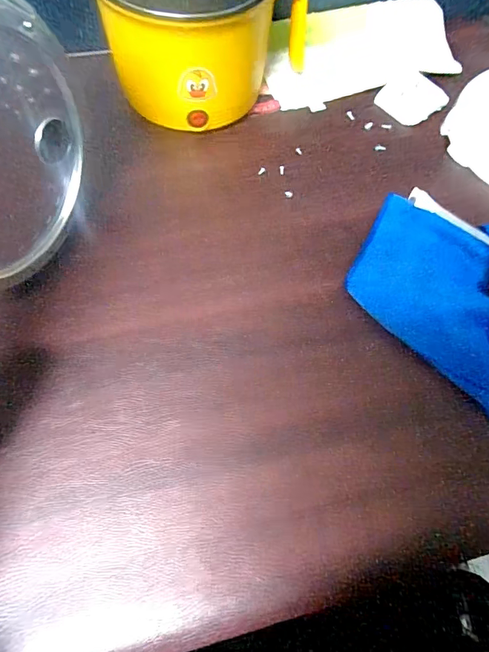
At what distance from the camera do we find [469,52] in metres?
0.62

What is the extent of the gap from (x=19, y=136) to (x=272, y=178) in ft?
0.78

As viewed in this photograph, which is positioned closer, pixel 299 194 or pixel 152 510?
pixel 152 510

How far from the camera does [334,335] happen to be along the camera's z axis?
36.6 cm

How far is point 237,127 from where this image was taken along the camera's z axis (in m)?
0.46

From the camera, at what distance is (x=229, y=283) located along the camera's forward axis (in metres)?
0.38

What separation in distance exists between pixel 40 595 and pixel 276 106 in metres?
0.51

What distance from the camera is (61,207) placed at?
1.162 ft

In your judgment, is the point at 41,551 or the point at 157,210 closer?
the point at 41,551

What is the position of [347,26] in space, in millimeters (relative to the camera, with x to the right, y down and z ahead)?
(128, -371, 497)

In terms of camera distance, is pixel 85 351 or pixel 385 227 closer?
pixel 85 351

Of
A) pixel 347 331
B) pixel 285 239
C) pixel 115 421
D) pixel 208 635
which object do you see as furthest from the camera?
pixel 285 239

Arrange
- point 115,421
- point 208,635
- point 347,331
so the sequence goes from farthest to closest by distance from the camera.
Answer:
point 347,331 > point 115,421 > point 208,635

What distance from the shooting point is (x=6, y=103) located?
0.899 feet

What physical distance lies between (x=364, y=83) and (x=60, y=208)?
388mm

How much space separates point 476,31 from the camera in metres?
0.60

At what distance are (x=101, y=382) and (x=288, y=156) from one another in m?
0.31

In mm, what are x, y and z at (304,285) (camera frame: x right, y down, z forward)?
(58, -39, 384)

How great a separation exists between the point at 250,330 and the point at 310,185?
18.0 cm

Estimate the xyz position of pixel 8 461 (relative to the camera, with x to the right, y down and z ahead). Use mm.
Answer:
(-177, 102, 301)

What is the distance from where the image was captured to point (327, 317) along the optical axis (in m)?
0.37

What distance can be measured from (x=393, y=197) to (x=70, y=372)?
1.122 ft

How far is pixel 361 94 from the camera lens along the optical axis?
0.48 meters
